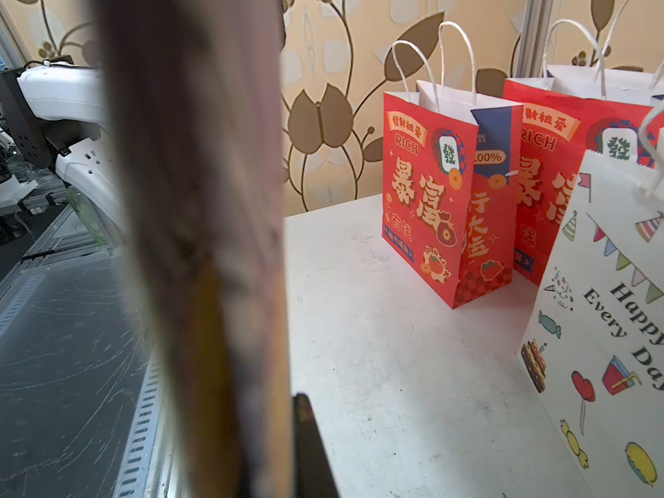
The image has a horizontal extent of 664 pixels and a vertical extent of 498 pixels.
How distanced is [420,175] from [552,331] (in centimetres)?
24.8

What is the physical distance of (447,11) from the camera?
0.692 meters

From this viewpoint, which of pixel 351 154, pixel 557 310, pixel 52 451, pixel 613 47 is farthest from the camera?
pixel 351 154

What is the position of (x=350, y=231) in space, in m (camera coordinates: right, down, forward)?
(0.035, -0.037, 0.721)

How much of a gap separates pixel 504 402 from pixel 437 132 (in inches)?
12.37

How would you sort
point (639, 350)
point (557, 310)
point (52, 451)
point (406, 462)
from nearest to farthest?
1. point (639, 350)
2. point (557, 310)
3. point (406, 462)
4. point (52, 451)

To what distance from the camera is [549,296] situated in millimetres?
376

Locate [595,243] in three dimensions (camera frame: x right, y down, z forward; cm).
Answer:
(21.2, -0.6, 30.5)

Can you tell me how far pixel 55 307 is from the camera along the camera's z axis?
641 mm

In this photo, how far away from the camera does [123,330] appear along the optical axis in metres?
0.574

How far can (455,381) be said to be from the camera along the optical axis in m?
0.454

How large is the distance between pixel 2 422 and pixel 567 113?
0.879 m

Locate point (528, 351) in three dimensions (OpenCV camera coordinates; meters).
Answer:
(0.222, 0.109, 0.429)

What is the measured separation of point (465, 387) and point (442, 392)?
29 millimetres

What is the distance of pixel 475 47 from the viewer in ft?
2.445

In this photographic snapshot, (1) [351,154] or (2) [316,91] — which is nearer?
(2) [316,91]

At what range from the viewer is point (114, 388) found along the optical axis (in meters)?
0.485

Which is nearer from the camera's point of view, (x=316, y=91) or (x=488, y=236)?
(x=488, y=236)

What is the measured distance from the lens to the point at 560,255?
0.351 metres

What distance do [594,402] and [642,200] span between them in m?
0.165

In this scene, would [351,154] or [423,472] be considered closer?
[423,472]

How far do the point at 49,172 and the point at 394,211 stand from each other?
1.837 ft

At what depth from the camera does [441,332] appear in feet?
1.680
